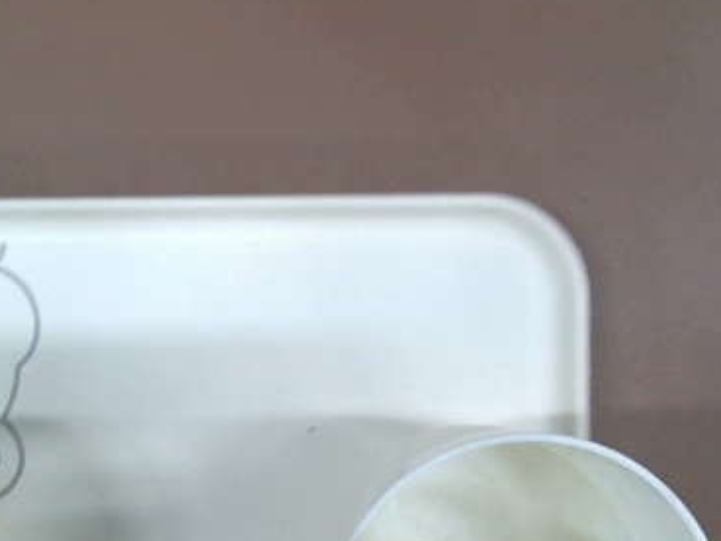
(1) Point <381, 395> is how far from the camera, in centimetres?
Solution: 24.9 cm
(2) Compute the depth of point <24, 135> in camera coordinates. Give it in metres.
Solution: 0.273 m
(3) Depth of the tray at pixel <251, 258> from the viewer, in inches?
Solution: 10.2 in
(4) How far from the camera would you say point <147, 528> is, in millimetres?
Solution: 255 mm
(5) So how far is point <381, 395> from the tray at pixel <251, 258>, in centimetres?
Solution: 6.4 cm
